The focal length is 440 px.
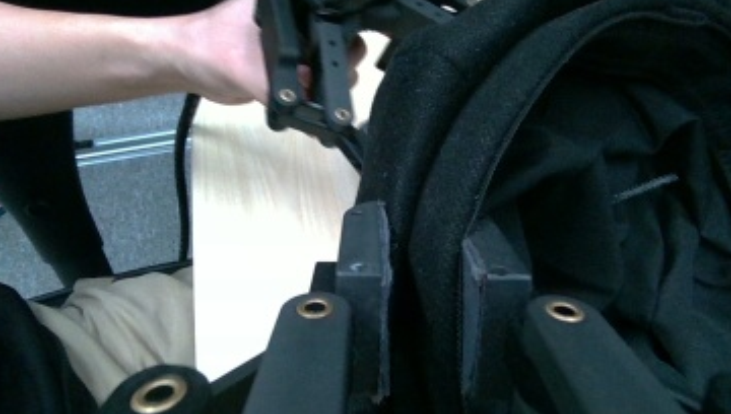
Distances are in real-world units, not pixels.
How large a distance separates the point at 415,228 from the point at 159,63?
23.3cm

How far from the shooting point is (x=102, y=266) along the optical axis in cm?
53.6

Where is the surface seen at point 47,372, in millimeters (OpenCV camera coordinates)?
(-214, 112, 297)

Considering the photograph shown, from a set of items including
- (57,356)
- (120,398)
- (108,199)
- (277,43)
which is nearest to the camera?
(120,398)

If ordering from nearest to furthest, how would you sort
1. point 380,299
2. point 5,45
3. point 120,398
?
point 120,398 → point 380,299 → point 5,45

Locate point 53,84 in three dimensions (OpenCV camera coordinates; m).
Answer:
(-0.197, -0.078, 0.278)

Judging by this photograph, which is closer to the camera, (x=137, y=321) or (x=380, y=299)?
(x=380, y=299)

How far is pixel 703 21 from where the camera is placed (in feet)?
0.392

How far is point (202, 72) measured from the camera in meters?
0.247

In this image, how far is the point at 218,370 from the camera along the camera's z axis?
0.855 feet

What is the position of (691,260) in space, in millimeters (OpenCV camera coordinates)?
(131, 22, 175)

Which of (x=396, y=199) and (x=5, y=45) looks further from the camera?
(x=5, y=45)

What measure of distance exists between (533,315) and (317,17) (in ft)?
0.542

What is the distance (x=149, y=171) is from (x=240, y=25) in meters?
1.096

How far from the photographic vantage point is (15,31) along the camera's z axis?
267 mm

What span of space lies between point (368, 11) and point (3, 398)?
32.1 centimetres

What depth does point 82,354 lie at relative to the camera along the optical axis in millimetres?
344

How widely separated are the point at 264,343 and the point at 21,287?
1035mm

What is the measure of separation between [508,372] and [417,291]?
22 millimetres

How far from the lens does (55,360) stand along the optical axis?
1.024ft

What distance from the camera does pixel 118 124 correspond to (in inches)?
51.17

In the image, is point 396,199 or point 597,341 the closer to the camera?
point 597,341

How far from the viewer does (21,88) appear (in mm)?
279
